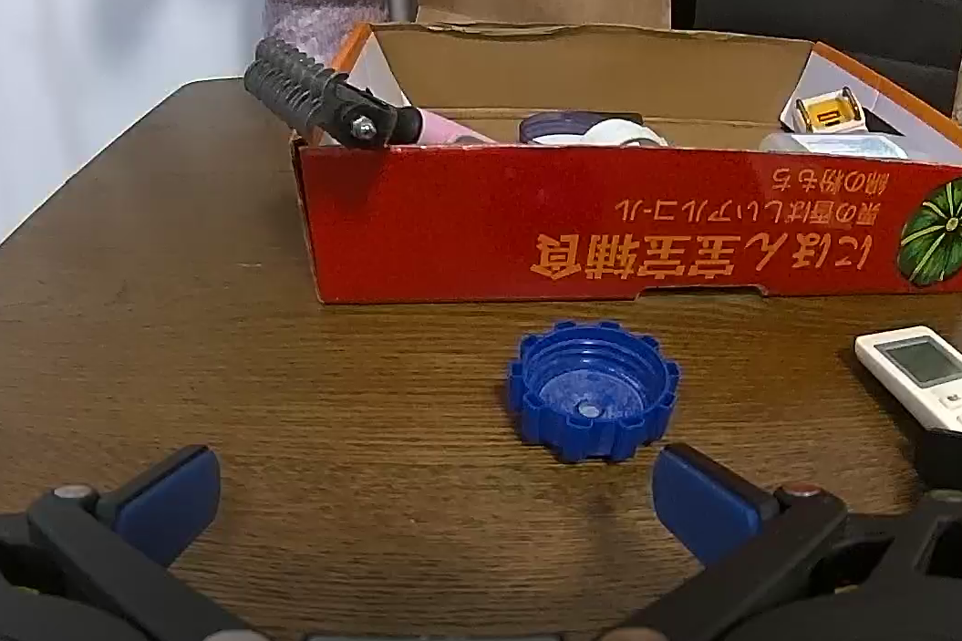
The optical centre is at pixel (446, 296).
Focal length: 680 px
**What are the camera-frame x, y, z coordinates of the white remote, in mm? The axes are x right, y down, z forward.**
181, 36, 196

